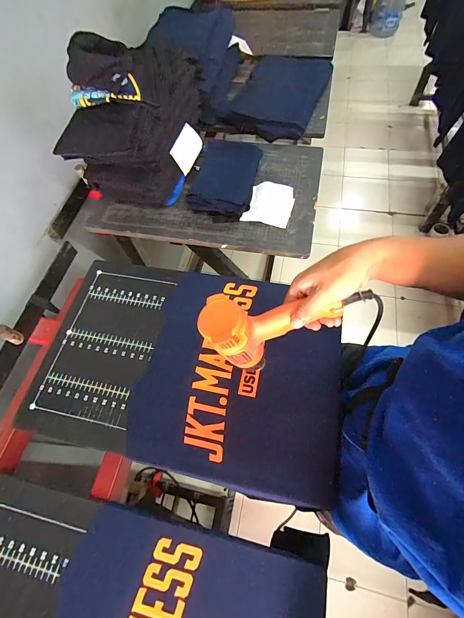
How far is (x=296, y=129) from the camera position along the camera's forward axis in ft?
3.05

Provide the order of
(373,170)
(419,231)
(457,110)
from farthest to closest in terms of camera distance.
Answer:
(373,170) > (419,231) > (457,110)

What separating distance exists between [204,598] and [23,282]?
811 millimetres

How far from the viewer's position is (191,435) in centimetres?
53.5

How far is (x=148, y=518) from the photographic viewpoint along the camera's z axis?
483 millimetres

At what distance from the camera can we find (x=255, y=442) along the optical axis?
1.729 ft

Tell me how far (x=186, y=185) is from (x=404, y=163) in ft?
6.58

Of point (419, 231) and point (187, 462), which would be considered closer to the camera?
point (187, 462)

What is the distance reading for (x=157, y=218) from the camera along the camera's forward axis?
2.642 ft

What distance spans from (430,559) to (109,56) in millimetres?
949

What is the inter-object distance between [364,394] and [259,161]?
0.70 meters

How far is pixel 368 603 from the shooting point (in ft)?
3.44

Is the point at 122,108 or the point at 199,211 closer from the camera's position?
the point at 122,108

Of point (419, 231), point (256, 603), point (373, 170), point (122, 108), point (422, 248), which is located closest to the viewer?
point (422, 248)

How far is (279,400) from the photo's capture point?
54.9cm

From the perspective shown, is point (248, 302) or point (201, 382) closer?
point (201, 382)

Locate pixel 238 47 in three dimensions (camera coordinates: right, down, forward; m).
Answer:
(0.023, -0.964, 1.089)

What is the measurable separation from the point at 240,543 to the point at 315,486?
0.481 ft

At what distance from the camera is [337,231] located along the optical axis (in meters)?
1.91

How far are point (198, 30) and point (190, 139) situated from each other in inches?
22.31

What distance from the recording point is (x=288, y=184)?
822mm

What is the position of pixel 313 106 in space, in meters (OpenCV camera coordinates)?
(0.289, -0.717, 1.044)

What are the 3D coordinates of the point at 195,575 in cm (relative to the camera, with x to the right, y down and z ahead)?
(-5.5, 40.0, 44.4)
